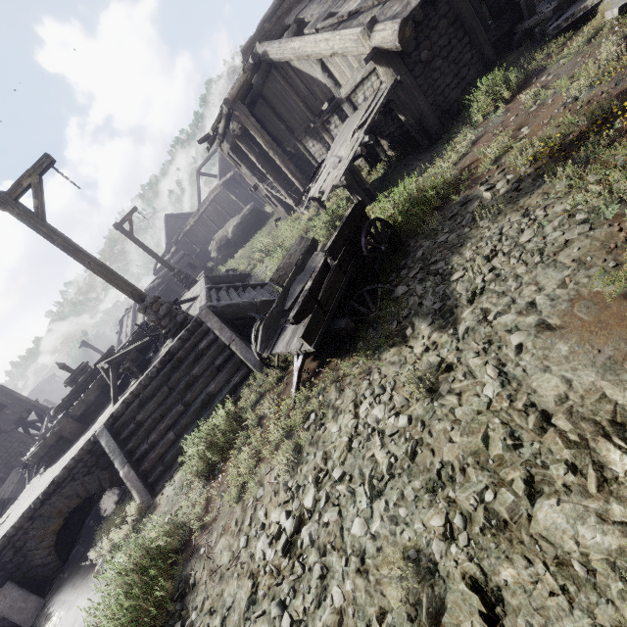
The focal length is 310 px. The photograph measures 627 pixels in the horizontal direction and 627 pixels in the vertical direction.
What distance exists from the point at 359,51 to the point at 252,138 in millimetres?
11286

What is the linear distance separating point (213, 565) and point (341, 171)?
8403 millimetres

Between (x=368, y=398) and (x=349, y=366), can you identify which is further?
(x=349, y=366)

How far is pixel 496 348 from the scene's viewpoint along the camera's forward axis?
3.12 m

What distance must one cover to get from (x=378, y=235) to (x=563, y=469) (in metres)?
4.38

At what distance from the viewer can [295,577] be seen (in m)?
3.03

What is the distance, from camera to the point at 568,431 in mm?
2256

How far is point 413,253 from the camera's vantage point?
216 inches

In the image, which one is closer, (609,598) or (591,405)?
(609,598)

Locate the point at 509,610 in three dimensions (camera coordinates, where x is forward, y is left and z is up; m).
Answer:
(1.89, -1.19, -1.79)

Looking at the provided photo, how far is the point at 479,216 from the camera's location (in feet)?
15.3

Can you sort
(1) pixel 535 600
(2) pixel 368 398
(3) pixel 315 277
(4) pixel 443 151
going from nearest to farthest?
1. (1) pixel 535 600
2. (2) pixel 368 398
3. (3) pixel 315 277
4. (4) pixel 443 151

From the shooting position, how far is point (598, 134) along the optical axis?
13.4ft

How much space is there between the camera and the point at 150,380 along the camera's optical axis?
7637 mm

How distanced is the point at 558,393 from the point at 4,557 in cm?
1159

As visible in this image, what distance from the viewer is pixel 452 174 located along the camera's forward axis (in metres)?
6.35

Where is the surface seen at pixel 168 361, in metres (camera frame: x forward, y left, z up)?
(7.68, 3.57, -1.19)

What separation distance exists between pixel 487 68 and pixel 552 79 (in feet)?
12.4

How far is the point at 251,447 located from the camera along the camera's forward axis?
504cm

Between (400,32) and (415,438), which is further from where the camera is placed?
(400,32)

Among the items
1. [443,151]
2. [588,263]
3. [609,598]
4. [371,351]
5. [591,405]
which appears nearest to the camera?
[609,598]

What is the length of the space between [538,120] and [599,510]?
6.07 meters

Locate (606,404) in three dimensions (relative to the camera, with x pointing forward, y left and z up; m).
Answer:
(2.20, -2.06, -0.64)
